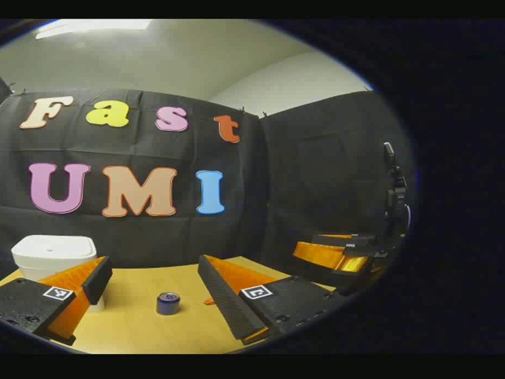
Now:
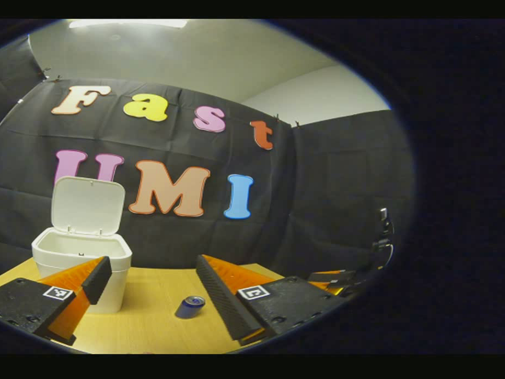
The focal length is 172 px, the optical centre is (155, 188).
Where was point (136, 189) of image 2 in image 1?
[106, 194]
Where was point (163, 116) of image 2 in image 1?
[125, 121]
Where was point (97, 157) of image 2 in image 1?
[65, 167]
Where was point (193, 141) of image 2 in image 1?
[157, 142]
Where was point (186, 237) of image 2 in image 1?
[162, 236]
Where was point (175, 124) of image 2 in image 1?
[138, 127]
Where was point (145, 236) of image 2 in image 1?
[122, 238]
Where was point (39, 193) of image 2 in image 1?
[18, 206]
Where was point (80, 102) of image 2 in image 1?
[45, 115]
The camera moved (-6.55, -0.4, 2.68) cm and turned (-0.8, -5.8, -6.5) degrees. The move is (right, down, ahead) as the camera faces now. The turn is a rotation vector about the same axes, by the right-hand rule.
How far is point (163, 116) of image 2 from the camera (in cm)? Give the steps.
Match in image 1: (125, 121)
Lens distortion: too large to triangulate
Depth by eye ≈ 82.6 cm
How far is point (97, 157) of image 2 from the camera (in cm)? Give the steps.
Match in image 1: (65, 167)
Lens distortion: too large to triangulate
Depth by eye ≈ 74.9 cm
